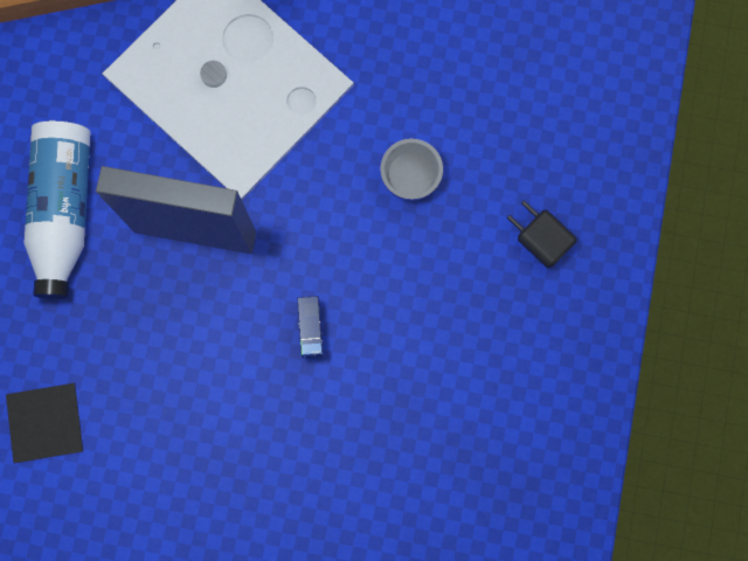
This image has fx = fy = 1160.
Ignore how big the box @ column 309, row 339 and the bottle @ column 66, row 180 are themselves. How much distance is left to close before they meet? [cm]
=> 19.6cm
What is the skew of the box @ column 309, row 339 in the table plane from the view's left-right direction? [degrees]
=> 85 degrees
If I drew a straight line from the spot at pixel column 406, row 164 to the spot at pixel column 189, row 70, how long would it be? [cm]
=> 21.9cm
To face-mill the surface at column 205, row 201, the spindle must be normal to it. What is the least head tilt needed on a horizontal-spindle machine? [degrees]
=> 90 degrees
